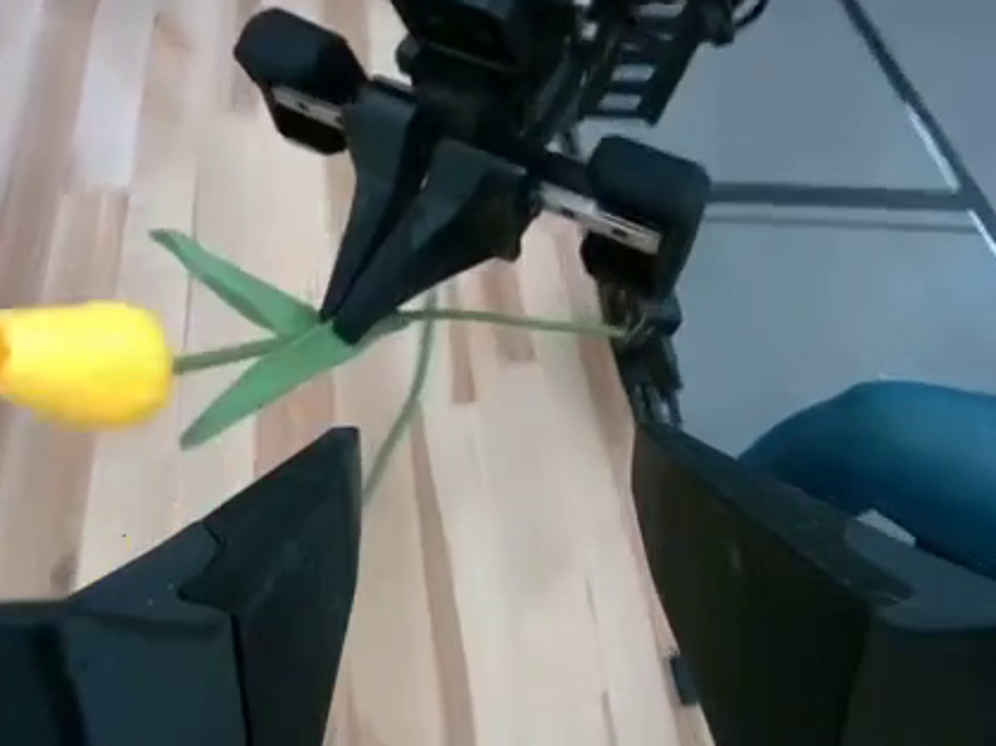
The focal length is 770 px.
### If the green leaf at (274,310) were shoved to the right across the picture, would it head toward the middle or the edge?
The middle

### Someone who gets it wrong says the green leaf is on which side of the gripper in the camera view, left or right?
Right

